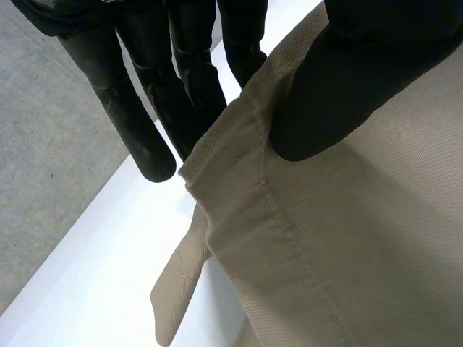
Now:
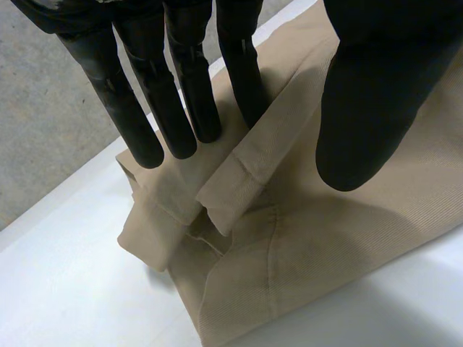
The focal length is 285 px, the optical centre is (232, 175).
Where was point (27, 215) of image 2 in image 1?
[22, 298]
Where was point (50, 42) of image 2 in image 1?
[6, 131]
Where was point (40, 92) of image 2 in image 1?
[7, 179]
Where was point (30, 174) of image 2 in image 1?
[16, 257]
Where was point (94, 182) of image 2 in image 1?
[81, 257]
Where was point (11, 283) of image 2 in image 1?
out of view
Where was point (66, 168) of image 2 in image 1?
[50, 241]
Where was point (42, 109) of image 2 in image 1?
[13, 194]
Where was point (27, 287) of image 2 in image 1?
out of view
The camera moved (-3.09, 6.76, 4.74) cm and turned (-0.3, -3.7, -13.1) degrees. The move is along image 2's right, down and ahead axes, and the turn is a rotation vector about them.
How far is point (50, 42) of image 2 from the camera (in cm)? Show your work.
Match in image 1: (6, 131)
Lens distortion: small
Without the rotation = (6, 131) rotated by (0.3, 3.7, 13.1) degrees = (49, 86)
Parallax in y = 86 - 42 = 44 px
Pixels from centre = 86 - 175 = -89 px
Depth = (focal length × move down - pixels from centre × move ahead) / parallax = (285 × 6.76 - (-89) × 4.74) / 44 = (1926.6 - (-421.86)) / 44 = 2348.46 / 44 = 53.4 cm
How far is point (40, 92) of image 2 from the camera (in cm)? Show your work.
Match in image 1: (7, 179)
Lens distortion: small
Without the rotation = (7, 179) rotated by (0.3, 3.7, 13.1) degrees = (40, 131)
Parallax in y = 131 - 92 = 39 px
Pixels from centre = 131 - 175 = -44 px
Depth = (focal length × move down - pixels from centre × move ahead) / parallax = (285 × 6.76 - (-44) × 4.74) / 39 = (1926.6 - (-208.56)) / 39 = 2135.16 / 39 = 54.7 cm
